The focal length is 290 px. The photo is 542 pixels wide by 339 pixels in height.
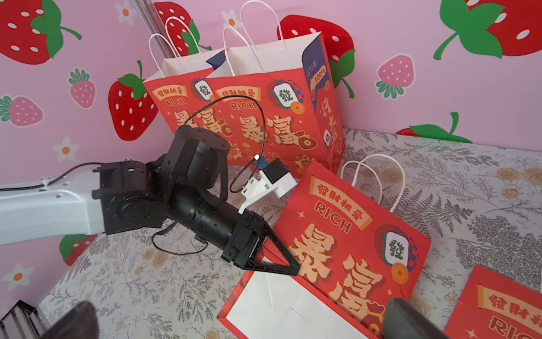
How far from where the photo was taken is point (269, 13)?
2.085 feet

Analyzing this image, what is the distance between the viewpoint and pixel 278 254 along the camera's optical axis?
1.289 feet

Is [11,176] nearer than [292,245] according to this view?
No

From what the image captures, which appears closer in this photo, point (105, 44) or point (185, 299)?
point (185, 299)

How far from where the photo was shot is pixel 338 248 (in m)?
0.414

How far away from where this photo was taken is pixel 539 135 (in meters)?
0.557

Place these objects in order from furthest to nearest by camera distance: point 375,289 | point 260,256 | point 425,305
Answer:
point 425,305 → point 375,289 → point 260,256

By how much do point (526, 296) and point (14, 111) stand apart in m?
0.981

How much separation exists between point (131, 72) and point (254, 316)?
727mm

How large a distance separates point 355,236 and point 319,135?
0.664 ft

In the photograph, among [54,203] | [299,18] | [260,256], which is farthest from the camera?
[299,18]

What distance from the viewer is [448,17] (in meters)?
0.491

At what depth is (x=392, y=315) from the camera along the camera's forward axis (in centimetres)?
9.9

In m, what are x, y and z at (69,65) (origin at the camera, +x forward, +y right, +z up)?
(0.672, -0.515, 0.246)

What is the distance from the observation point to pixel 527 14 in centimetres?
44.4

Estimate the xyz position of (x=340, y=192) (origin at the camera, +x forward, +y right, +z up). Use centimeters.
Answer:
(43.7, 9.6, -3.0)

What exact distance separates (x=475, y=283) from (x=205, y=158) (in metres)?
0.417

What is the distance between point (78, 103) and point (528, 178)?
0.969 metres

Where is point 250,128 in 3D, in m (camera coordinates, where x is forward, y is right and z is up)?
(0.620, -0.047, 0.084)

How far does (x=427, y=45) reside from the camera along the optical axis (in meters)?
0.535

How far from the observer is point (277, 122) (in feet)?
1.880

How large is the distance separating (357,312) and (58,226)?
14.85 inches

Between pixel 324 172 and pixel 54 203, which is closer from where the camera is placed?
pixel 54 203
